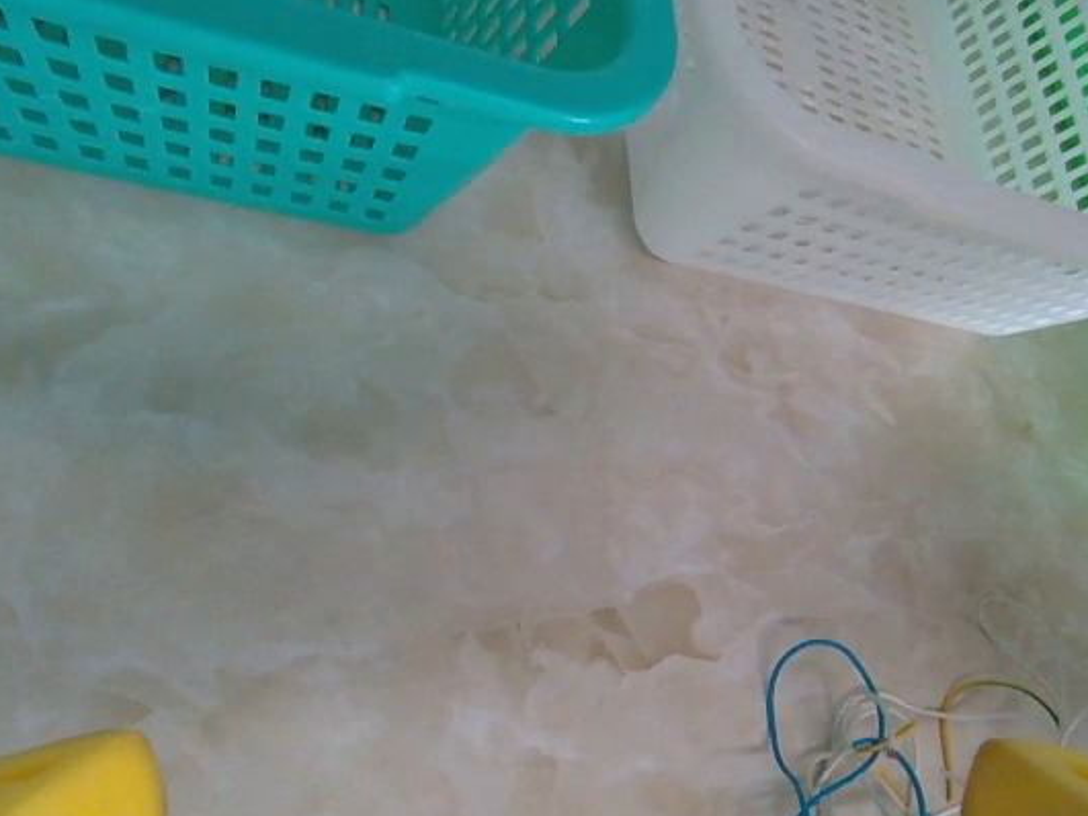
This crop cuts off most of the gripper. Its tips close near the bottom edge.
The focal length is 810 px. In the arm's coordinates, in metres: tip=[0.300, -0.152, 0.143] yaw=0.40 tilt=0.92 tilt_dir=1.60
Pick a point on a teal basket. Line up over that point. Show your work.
Teal basket: at (275, 115)
Going straight down, the gripper lands at: (341, 791)
Error right in the picture ≈ -0.043 m
Error up in the picture ≈ 0.147 m
Picture right, in the arm's axes = (cos(yaw), sin(yaw)) = (cos(0.40), sin(0.40)) = (0.921, 0.389)
Picture up, in the arm's axes = (-sin(yaw), cos(yaw)) = (-0.389, 0.921)
Move = error right · picture right + error up · picture up = -0.043 · (0.921, 0.389) + 0.147 · (-0.389, 0.921) = (-0.097, 0.119) m
New position = tip + move = (0.300, -0.152) + (-0.097, 0.119) = (0.203, -0.033) m
Length of the move = √((-0.097)² + 0.119²) = 0.154 m
Lined up already (within 0.02 m)? 0.154 ≥ 0.02, so no
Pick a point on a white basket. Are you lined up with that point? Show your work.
White basket: at (994, 101)
Going straight down, the gripper lands at: (341, 791)
Error right in the picture ≈ 0.272 m
Error up in the picture ≈ 0.314 m
Picture right, in the arm's axes = (cos(yaw), sin(yaw)) = (cos(0.40), sin(0.40)) = (0.921, 0.389)
Picture up, in the arm's axes = (-sin(yaw), cos(yaw)) = (-0.389, 0.921)
Move = error right · picture right + error up · picture up = 0.272 · (0.921, 0.389) + 0.314 · (-0.389, 0.921) = (0.128, 0.395) m
New position = tip + move = (0.300, -0.152) + (0.128, 0.395) = (0.428, 0.243) m
Length of the move = √(0.128² + 0.395²) = 0.415 m
Lined up (within 0.02 m)? 0.415 ≥ 0.02, so no
